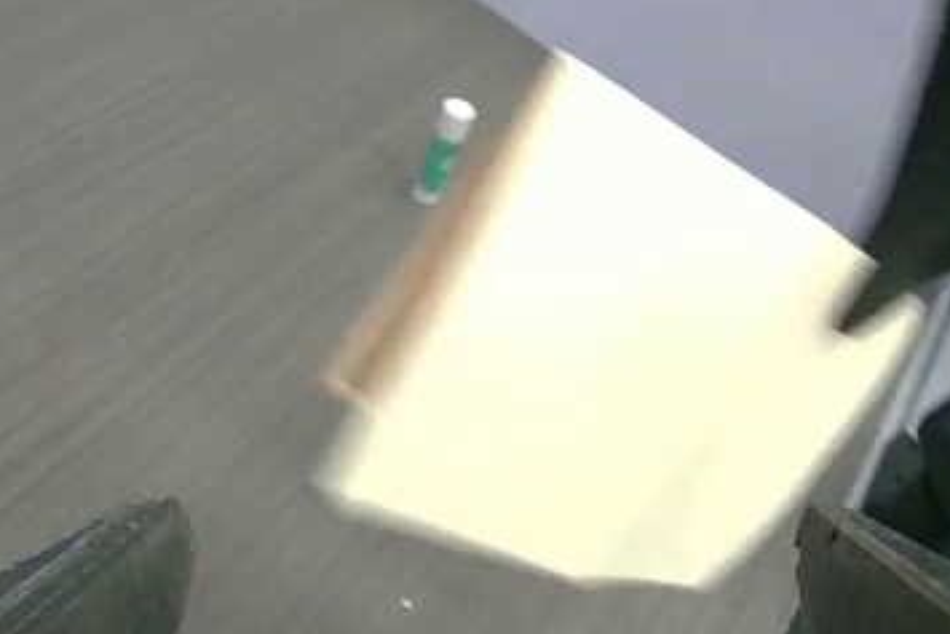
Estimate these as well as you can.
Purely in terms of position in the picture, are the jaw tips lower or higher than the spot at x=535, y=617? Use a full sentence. In the picture, the jaw tips appear higher than the spot at x=535, y=617.
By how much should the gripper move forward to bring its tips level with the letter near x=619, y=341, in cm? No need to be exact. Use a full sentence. Along where the gripper points, the separation between its tips and the letter near x=619, y=341 is 12cm.
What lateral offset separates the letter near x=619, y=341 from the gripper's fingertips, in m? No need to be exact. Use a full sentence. The left-right offset of the letter near x=619, y=341 with respect to the end effector is 0.03m to the right.
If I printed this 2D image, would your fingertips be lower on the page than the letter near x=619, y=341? Yes.
